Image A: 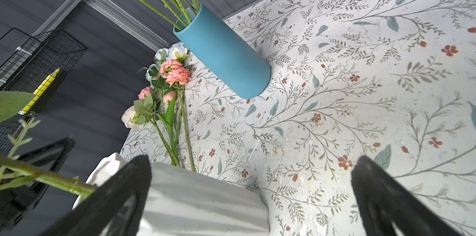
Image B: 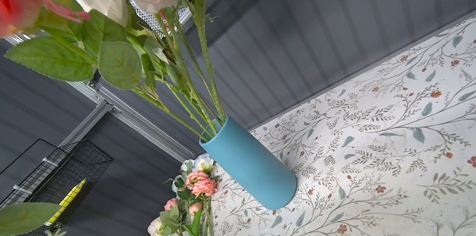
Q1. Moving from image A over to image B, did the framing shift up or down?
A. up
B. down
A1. A. up

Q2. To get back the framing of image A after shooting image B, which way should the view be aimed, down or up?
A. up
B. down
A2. B. down

